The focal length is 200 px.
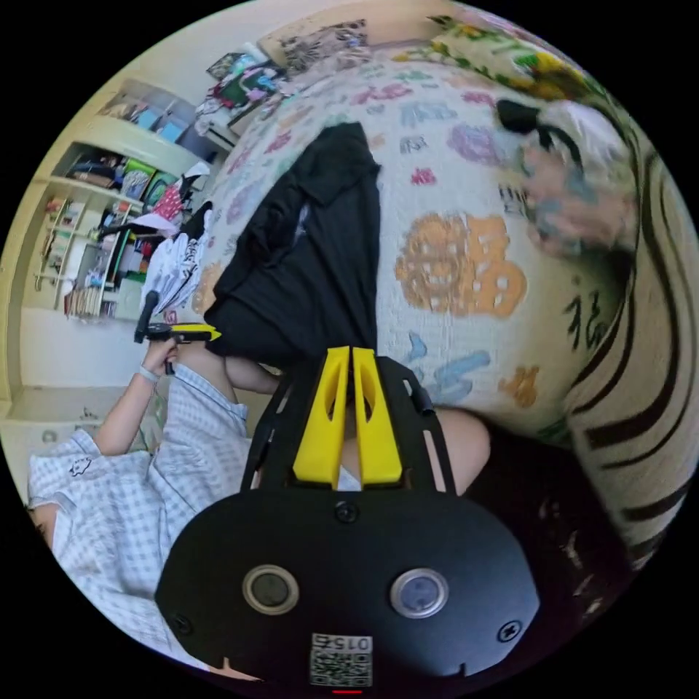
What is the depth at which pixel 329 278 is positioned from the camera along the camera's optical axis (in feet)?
1.12

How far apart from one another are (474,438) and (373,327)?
20.7cm

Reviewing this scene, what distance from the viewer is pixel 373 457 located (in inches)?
2.50

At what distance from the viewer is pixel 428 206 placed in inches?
10.72

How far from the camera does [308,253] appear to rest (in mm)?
361

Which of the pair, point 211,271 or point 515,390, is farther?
point 211,271

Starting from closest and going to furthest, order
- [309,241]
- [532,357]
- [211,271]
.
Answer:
[532,357] → [309,241] → [211,271]

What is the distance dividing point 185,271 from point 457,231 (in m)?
0.79

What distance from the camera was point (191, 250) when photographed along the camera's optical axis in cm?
54.8

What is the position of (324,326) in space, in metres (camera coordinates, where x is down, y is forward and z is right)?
(-0.048, 0.345, -0.047)

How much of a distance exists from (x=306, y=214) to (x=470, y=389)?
17.48 inches

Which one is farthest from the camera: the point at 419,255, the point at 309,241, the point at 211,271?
the point at 211,271

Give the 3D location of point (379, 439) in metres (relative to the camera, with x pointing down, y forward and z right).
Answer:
(0.031, 0.069, 0.010)

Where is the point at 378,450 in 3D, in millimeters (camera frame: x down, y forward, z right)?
(33, 66, 9)

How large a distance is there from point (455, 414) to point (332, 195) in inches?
17.68

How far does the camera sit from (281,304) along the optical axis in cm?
38.6

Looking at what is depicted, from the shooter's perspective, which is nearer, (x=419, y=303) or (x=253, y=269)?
(x=419, y=303)

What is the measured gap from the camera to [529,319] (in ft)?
0.70

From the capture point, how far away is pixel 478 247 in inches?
9.55

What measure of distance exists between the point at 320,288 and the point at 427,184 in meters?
0.27

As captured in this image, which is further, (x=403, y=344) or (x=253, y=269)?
(x=253, y=269)

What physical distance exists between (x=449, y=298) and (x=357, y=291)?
14.1 centimetres

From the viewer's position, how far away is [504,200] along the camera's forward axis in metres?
0.22
